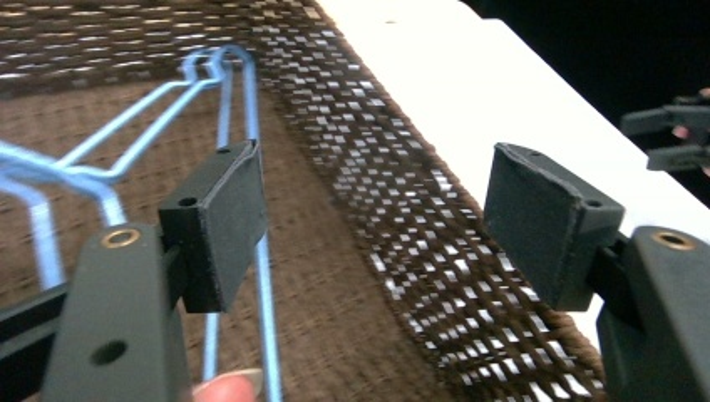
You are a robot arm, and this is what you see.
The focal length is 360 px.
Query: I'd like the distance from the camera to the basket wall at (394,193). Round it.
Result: 24 centimeters
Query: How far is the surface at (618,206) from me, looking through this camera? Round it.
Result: 8 centimeters
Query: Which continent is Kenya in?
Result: Africa
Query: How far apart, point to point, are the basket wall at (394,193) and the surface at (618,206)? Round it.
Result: 17 centimeters
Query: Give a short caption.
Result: Open gripper over a brown woven basket
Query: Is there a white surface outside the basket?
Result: Yes, there is
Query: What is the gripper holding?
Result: Nothing, its jaws are open
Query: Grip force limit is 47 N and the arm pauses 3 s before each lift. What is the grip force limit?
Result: 47 N
